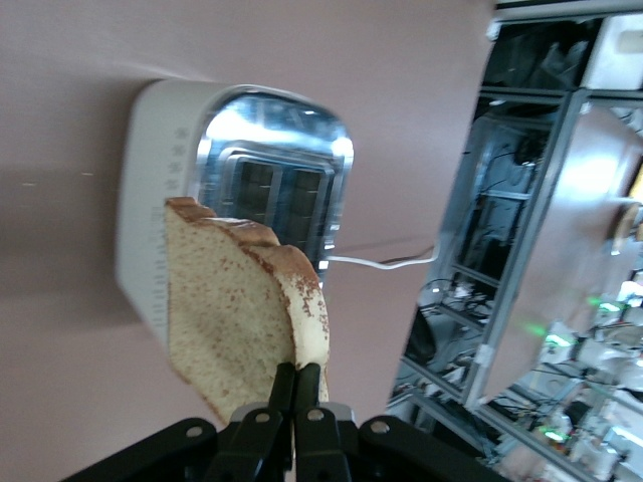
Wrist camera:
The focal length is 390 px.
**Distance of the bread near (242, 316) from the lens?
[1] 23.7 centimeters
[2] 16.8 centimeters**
[2]

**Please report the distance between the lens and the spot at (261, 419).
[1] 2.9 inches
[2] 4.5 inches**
[2]

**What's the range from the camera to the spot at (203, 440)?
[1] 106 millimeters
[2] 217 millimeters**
[1]

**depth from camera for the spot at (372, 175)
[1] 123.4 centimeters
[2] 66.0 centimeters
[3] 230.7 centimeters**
[2]

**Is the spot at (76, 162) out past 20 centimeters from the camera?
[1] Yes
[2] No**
[1]

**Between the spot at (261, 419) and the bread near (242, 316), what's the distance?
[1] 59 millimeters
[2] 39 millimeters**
[1]

